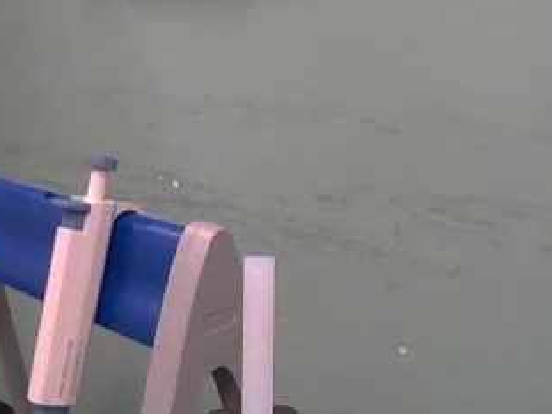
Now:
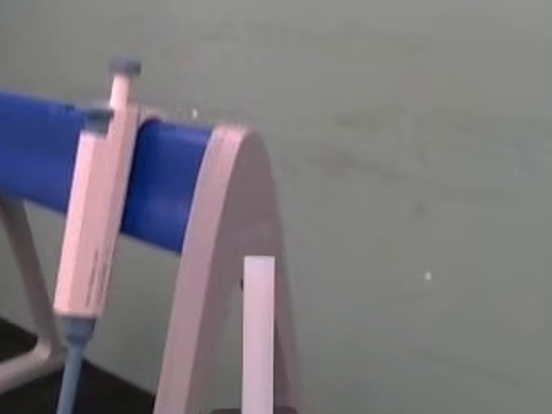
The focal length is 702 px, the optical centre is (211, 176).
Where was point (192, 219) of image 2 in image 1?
[164, 312]
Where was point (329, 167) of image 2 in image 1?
[306, 241]
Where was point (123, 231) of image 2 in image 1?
[97, 322]
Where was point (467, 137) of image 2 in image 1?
[439, 216]
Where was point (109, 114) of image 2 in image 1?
[85, 209]
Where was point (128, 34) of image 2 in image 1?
[112, 106]
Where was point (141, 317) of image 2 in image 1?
[120, 385]
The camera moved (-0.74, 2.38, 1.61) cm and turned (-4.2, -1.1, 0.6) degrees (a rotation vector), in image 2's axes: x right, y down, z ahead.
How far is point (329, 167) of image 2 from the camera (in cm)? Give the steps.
In image 1: (306, 241)
Lens distortion: small
Corrected for the turn = (306, 241) rotated by (4.2, 1.1, -0.6) degrees = (320, 188)
Disparity in y = 188 - 167 = 21 px
Pixels from centre = 188 - 176 = 12 px
Depth = (focal length * move down - pixels from centre * move ahead) / disparity = (702 * 2.38 - 12 * 1.61) / 21 = (1670.76 - 19.32) / 21 = 1651.44 / 21 = 78.6 cm
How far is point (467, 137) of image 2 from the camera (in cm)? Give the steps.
In image 1: (439, 216)
Lens distortion: small
Corrected for the turn = (439, 216) rotated by (4.2, 1.1, -0.6) degrees = (454, 162)
Disparity in y = 162 - 137 = 25 px
Pixels from centre = 162 - 176 = -14 px
Depth = (focal length * move down - pixels from centre * move ahead) / disparity = (702 * 2.38 - (-14) * 1.61) / 25 = (1670.76 - (-22.54)) / 25 = 1693.3 / 25 = 67.7 cm
